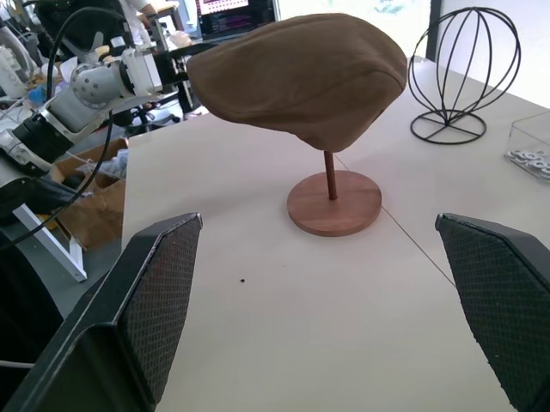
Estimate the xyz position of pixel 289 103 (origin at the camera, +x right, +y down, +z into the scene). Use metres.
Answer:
(0.019, -0.107, 0.353)

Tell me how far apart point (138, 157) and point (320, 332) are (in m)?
0.600

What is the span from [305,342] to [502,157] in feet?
1.464

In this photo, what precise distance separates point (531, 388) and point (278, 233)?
43.8 centimetres

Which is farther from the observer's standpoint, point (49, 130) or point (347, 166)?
point (347, 166)

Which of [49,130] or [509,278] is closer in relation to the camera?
[509,278]

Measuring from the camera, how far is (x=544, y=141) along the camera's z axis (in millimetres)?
527

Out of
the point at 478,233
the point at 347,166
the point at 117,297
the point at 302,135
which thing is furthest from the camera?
the point at 347,166

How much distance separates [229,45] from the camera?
0.360m

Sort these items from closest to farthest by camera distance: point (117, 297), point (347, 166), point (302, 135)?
point (117, 297)
point (302, 135)
point (347, 166)

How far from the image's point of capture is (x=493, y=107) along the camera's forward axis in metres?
0.661

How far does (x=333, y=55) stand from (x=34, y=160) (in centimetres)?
38.0

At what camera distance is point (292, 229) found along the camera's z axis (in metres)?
0.502

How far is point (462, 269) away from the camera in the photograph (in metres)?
0.092

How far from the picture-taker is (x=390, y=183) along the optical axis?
1.791 feet

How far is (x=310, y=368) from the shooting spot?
340mm

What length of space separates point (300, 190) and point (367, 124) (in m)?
0.211

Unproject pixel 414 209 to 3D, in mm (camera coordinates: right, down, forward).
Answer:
(208, 6, 488)

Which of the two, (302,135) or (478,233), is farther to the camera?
(302,135)

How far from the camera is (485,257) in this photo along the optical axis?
3.17 inches

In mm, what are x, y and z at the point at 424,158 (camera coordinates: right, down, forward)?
(264, -82, 581)

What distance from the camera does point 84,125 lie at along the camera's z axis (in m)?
0.430

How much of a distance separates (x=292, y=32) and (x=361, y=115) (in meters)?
0.111
